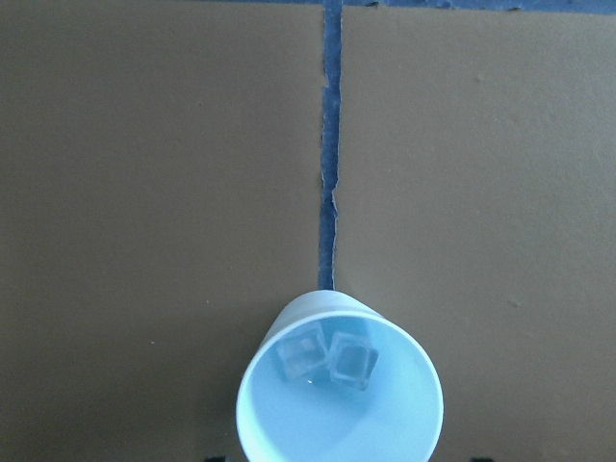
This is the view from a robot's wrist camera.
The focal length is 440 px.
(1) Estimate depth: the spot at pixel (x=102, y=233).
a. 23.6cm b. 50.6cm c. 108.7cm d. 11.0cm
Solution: a
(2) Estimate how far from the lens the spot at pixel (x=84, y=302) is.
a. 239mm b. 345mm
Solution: a
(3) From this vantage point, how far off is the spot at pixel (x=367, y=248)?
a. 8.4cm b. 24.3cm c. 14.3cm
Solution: b
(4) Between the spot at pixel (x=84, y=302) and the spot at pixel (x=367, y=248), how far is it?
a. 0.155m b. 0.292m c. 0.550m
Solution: a
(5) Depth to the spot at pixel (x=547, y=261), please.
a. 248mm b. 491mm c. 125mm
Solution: a
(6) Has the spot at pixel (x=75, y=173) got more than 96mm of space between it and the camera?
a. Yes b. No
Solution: a
